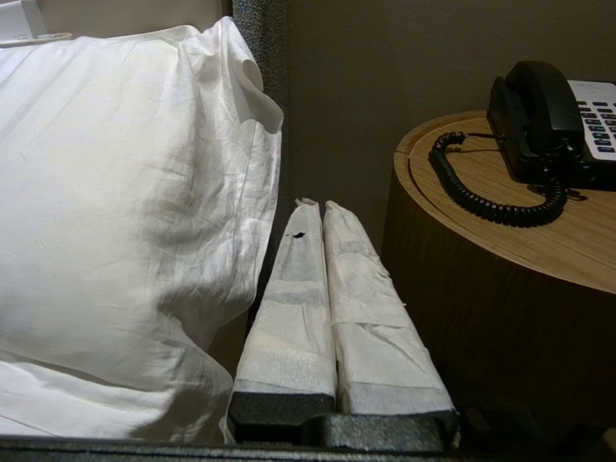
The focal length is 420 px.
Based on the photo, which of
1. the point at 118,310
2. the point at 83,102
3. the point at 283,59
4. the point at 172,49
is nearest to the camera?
the point at 118,310

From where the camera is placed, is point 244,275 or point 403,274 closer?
point 244,275

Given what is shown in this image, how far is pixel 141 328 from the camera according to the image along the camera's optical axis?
0.26m

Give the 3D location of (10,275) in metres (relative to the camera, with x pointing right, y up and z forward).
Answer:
(-0.193, -0.029, 0.257)

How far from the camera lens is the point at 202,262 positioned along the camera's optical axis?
1.101 feet

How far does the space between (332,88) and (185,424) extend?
0.58 metres

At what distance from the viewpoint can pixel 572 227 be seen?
15.31 inches

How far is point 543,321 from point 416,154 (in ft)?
0.80

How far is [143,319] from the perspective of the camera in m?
0.26

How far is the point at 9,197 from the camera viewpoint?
0.29 metres

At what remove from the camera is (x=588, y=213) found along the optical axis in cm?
41.0

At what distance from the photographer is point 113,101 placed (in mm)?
368

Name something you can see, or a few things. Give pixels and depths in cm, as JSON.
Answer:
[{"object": "handset", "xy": [538, 109], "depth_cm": 46.5}]

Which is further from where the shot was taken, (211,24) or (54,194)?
(211,24)

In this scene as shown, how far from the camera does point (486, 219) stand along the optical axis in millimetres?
397

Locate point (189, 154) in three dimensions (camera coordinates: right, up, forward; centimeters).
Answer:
(-10.2, 6.6, 35.7)

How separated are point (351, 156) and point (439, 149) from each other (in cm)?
30.9

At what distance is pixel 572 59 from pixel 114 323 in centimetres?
74.5
